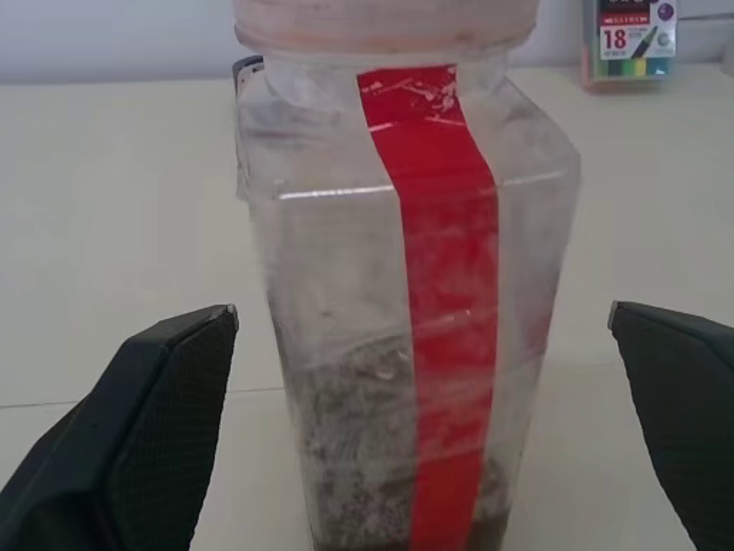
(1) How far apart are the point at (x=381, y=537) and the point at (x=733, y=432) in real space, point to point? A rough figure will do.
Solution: 6 centimeters
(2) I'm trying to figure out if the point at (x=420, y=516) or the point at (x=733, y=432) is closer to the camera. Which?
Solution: the point at (x=733, y=432)
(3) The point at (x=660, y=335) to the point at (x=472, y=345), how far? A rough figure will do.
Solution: 3 centimeters
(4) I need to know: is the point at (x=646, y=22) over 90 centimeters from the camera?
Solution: no
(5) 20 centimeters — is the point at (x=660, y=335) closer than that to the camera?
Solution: yes
